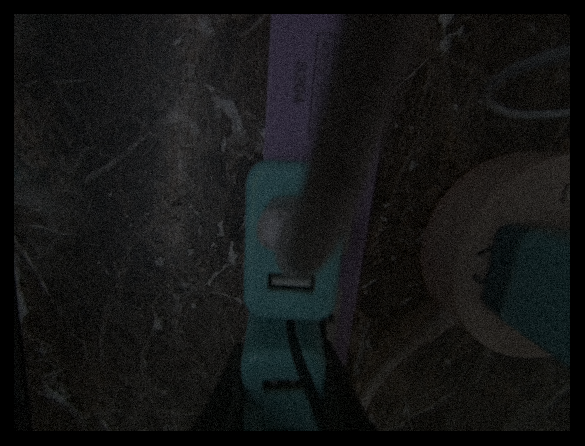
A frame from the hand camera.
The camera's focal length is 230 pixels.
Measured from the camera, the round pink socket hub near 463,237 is 0.114 m away.
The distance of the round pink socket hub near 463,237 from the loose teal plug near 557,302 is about 0.036 m.
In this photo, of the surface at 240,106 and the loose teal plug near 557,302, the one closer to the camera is the loose teal plug near 557,302.
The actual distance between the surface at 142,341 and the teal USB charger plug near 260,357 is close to 0.127 m.
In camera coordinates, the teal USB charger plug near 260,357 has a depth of 0.068 m.
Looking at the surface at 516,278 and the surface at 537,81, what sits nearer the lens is the surface at 516,278.
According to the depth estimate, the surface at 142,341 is 0.150 m from the camera.
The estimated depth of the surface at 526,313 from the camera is 0.097 m.
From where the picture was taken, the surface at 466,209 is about 0.117 m away.
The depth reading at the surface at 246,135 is 0.123 m.
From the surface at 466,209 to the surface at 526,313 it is 0.045 m.
